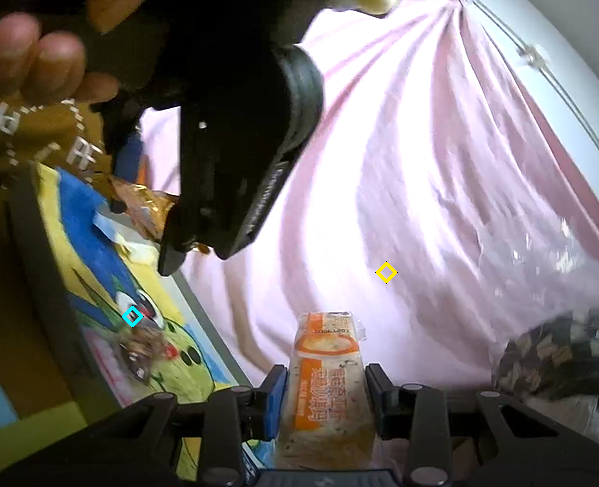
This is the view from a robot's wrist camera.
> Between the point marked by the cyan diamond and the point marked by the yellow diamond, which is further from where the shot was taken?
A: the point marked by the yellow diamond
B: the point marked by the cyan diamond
A
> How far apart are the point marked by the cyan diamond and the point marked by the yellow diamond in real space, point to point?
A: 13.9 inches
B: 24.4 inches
A
